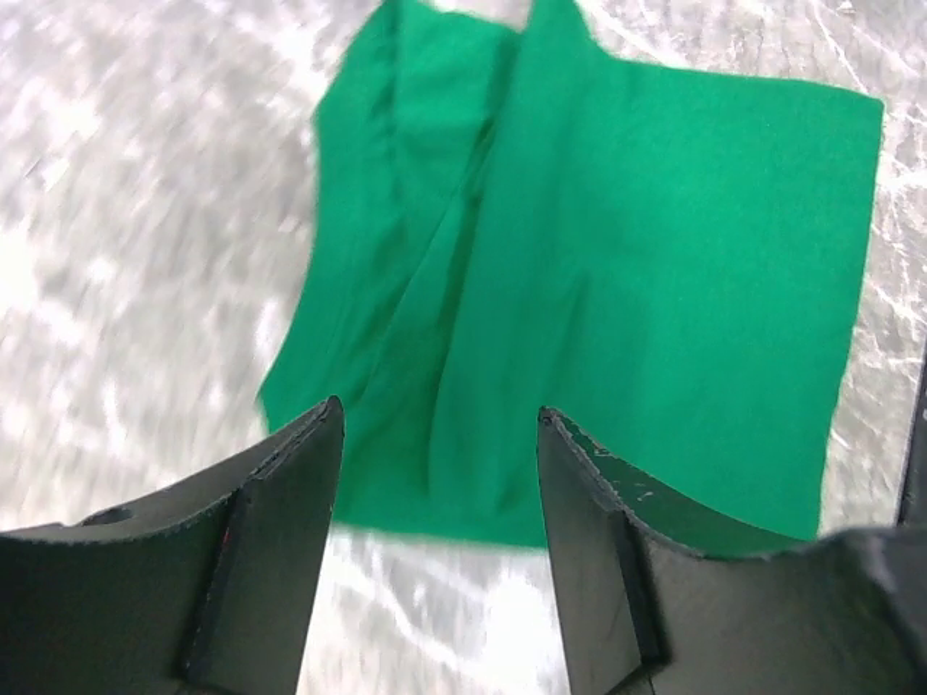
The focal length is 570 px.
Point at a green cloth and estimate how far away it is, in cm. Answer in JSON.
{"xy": [584, 232], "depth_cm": 23.3}
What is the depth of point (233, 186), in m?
0.250
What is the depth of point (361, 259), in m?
0.247
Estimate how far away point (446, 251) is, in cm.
24.1
